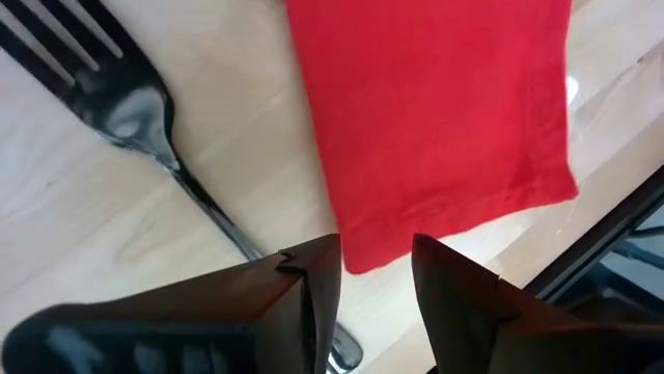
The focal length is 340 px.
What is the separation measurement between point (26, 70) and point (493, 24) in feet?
0.529

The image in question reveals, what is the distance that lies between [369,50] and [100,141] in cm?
9.4

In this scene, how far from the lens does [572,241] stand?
9.17 inches

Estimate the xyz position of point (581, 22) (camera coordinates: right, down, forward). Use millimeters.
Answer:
(119, -81, 160)

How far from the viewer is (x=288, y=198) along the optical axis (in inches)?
5.26

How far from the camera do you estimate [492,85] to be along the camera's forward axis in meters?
0.150

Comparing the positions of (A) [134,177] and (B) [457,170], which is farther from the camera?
(B) [457,170]

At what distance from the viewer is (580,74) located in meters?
0.173

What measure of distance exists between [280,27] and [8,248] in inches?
4.31

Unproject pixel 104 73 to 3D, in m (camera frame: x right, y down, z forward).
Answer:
(-0.066, -0.034, 0.095)

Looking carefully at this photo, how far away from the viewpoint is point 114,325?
0.114 ft

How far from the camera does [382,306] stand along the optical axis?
0.179m

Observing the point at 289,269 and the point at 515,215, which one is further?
the point at 515,215

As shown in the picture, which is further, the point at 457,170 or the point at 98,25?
the point at 457,170

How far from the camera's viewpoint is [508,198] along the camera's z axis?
0.181 metres

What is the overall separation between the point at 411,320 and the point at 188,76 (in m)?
0.168

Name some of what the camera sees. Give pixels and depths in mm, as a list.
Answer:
- fork (136, 104): 100 mm
- napkin (436, 114): 144 mm

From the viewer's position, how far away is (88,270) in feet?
0.373
